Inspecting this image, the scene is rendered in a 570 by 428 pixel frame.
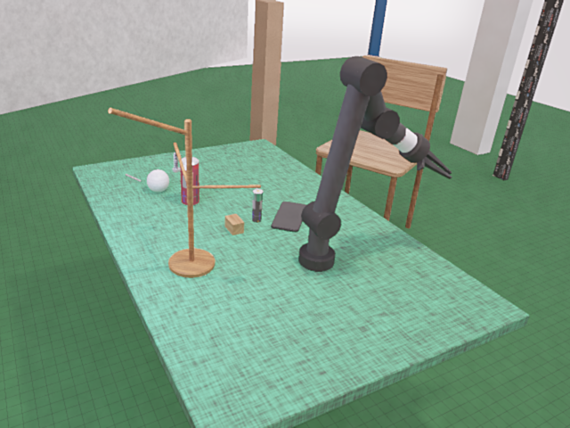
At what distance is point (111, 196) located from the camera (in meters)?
1.41

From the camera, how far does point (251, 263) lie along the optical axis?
1.16 meters

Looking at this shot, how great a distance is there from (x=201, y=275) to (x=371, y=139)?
5.498ft

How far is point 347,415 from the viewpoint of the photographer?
159.0 centimetres

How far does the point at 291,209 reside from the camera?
1402 mm

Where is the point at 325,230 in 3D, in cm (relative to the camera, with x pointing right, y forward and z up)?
(9.0, 110.2, -3.7)

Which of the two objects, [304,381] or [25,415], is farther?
[25,415]

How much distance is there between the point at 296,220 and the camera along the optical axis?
4.410ft

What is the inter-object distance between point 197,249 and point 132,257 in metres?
0.16

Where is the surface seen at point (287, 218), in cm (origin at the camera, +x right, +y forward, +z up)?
(0.6, 135.0, -1.4)

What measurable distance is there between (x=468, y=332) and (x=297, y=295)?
1.138ft

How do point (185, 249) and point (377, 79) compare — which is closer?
point (377, 79)

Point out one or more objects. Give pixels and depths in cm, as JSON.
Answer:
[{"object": "ball", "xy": [158, 181], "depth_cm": 141.7}, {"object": "phone", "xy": [289, 217], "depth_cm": 135.9}, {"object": "block", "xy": [234, 224], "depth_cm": 125.3}, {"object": "battery", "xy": [256, 206], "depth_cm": 102.6}]

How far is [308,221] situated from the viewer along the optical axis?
1.12 metres

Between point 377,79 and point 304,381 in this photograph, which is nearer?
point 304,381

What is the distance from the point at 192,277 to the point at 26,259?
1488 mm

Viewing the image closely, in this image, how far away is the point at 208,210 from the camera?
137.6 centimetres

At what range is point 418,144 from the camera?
1.15m
